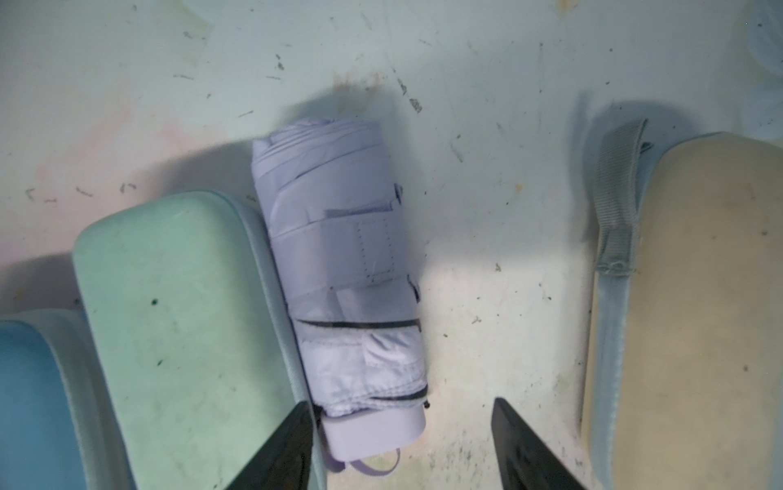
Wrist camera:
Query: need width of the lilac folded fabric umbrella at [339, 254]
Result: 6.1 cm
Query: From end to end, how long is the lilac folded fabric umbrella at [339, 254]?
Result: 15.5 cm
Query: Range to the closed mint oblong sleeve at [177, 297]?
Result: 11.9 cm
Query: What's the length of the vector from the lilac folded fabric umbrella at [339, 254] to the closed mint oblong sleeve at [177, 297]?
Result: 7.1 cm
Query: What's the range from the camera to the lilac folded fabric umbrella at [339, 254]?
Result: 12.8 cm
